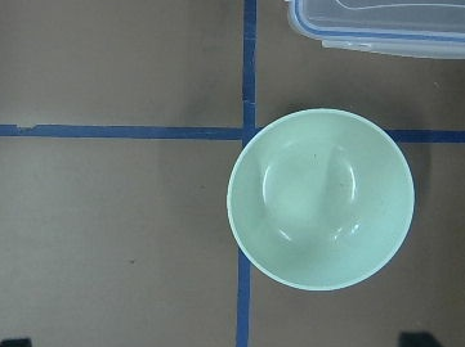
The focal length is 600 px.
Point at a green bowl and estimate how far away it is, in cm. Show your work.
Location: (321, 188)
Endpoints: (255, 265), (385, 135)
Size in pixels = √((385 - 255)² + (265 - 135)²) = 184 px
True size ≈ 13.3 cm
Distance = focal length × true size / size in pixels = 600 × 13.3 / 184 = 43.4 cm
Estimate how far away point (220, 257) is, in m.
0.493
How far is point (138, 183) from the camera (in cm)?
48.9
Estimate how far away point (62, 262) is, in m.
0.497
